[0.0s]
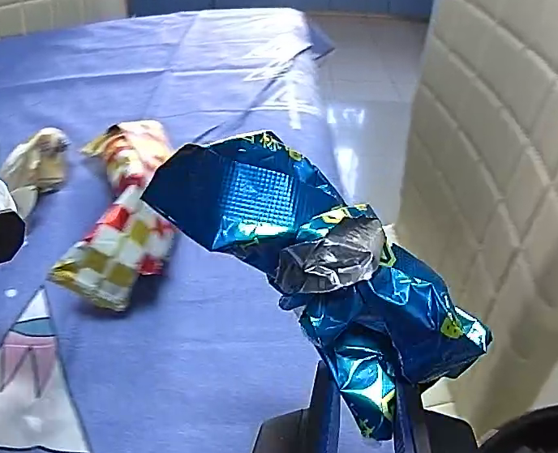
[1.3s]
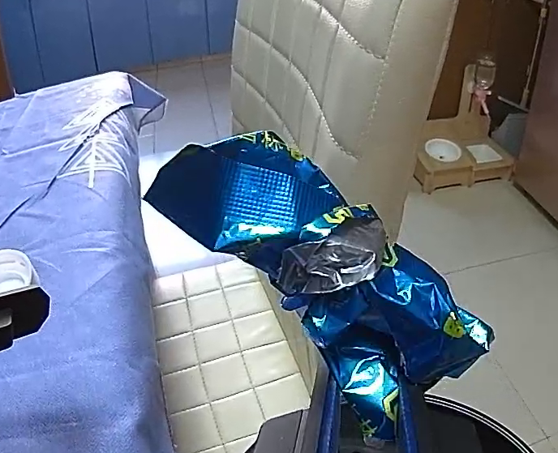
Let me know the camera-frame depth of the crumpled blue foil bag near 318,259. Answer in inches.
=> About 4.0in.
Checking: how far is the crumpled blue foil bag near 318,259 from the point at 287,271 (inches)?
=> My estimate is 0.3in.
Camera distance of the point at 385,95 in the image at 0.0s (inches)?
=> 84.0in or so.
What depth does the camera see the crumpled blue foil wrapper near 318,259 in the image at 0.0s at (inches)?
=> About 4.0in from the camera.
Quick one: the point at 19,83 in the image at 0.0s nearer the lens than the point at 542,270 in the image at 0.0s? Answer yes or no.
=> no
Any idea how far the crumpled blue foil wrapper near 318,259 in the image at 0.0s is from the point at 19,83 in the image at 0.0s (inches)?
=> It's about 20.8in.
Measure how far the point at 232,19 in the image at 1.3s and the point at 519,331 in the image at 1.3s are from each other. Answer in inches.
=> That's roughly 102.5in.
